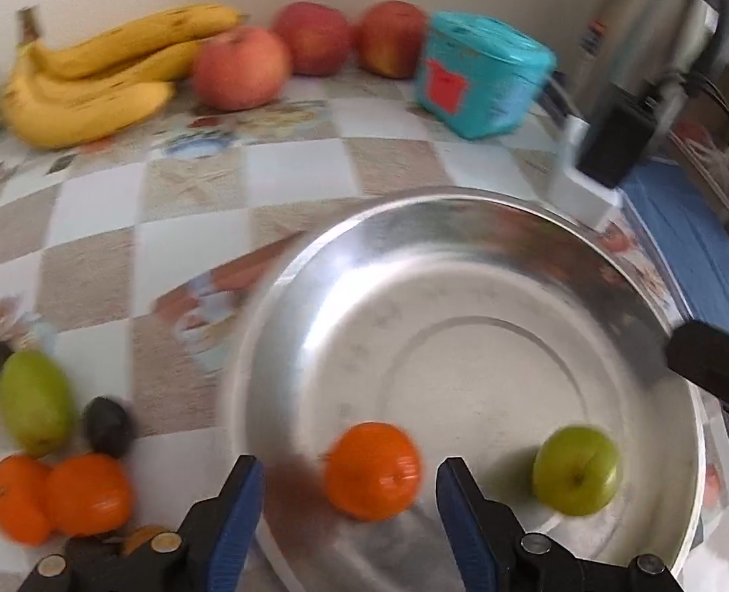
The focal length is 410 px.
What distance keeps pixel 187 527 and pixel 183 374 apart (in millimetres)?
110

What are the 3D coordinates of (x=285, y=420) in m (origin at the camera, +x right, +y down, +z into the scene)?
(-0.032, 0.050, 0.158)

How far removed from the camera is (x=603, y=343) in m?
0.208

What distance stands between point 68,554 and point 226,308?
13.6cm

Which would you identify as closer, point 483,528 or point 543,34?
point 483,528

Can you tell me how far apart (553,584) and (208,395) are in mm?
155

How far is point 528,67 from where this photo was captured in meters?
0.248

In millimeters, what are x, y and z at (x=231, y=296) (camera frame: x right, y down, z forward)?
(-66, -1, 195)

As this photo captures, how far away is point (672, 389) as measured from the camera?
175 mm

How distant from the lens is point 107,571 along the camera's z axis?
0.057 m

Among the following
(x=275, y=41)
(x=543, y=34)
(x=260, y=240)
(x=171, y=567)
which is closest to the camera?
(x=171, y=567)

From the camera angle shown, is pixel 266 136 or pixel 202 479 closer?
pixel 202 479

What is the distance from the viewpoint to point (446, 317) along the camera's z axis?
8.09 inches

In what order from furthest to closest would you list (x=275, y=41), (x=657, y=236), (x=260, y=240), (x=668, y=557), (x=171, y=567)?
1. (x=657, y=236)
2. (x=275, y=41)
3. (x=260, y=240)
4. (x=668, y=557)
5. (x=171, y=567)

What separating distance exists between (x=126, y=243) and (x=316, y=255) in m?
0.118

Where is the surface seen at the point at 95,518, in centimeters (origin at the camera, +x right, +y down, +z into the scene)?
(-9.7, 7.6, 10.6)

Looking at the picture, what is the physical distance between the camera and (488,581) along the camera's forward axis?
63 millimetres

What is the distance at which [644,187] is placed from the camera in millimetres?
327

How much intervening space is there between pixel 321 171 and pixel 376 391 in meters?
0.147

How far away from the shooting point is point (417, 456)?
0.141 metres

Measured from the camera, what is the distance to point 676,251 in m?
0.283

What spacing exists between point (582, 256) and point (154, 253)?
24.0 centimetres
